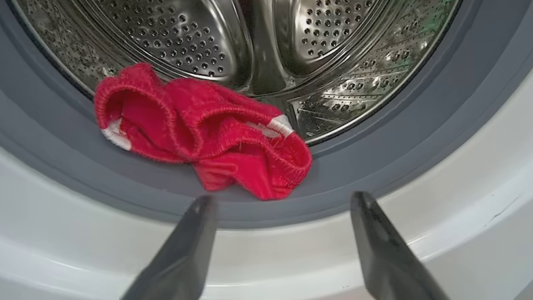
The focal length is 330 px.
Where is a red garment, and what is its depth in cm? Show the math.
Pixel: (202, 135)
Opposite edges: (95, 90), (306, 174)
Size in the image = sqrt((306 - 95)**2 + (174 - 90)**2) = 227 px
Physical size ~ 13.9 cm
Depth = focal length * physical size / size in the image = 330 * 13.9 / 227 = 20.2 cm
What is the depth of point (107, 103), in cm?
19.1
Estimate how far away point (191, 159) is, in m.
0.214
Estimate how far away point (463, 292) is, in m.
0.334
